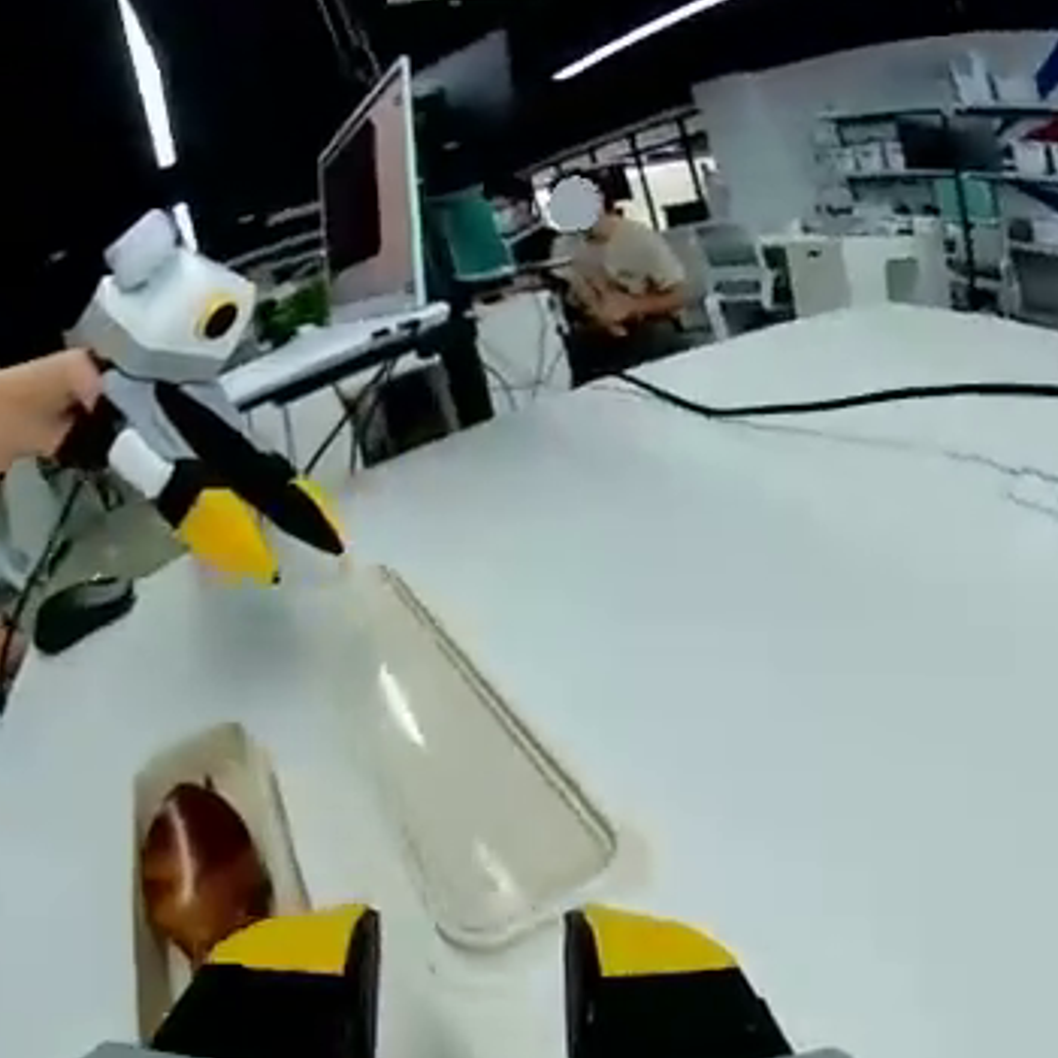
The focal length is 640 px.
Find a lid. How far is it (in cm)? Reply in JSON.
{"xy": [470, 772], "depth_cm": 20.9}
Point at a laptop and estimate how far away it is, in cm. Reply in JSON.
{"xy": [373, 188], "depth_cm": 51.4}
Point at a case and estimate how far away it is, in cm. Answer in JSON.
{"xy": [152, 956], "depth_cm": 15.2}
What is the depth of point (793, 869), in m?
0.142
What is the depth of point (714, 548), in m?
0.284
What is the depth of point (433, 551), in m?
0.368
